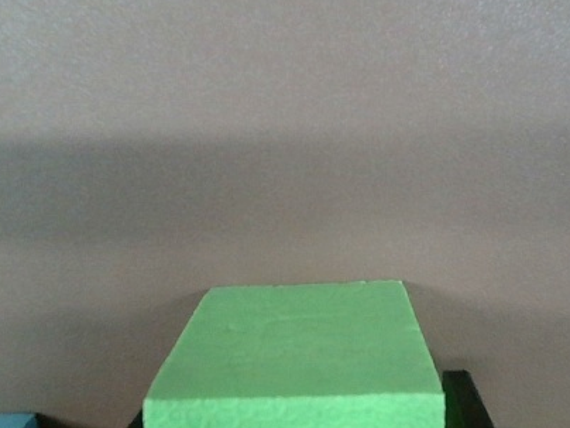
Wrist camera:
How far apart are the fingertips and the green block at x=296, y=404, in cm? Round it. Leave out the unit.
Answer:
6
